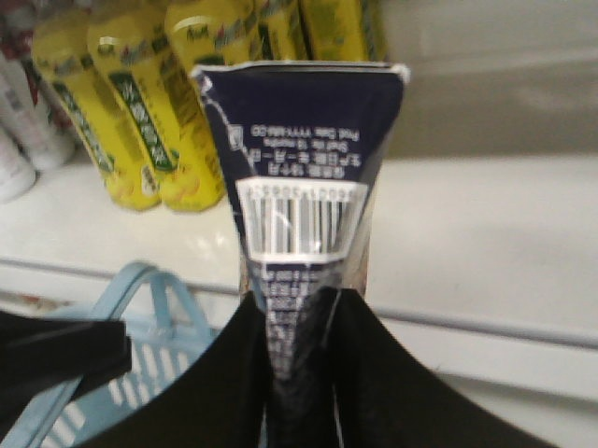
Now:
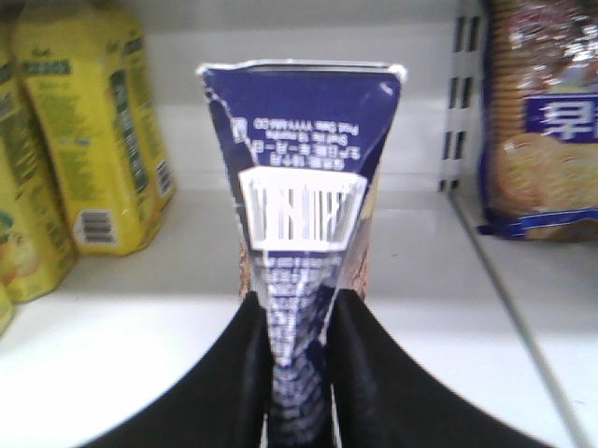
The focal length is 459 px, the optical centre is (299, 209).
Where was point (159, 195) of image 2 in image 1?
hidden
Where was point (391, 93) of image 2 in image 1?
moved
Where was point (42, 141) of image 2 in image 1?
[309, 43]
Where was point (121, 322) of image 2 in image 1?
hidden
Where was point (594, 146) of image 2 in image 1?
out of view
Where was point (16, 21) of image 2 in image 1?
out of view
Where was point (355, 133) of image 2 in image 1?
moved
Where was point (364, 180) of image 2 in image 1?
moved
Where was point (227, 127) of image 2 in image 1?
moved
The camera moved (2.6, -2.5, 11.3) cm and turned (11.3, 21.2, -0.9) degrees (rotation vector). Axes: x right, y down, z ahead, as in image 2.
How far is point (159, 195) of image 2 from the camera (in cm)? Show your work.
In image 1: hidden, so can't triangulate
Estimated depth ~ 40.9 cm
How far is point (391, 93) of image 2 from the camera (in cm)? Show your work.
In image 1: it moved, so can't triangulate
Estimated depth ~ 10.3 cm
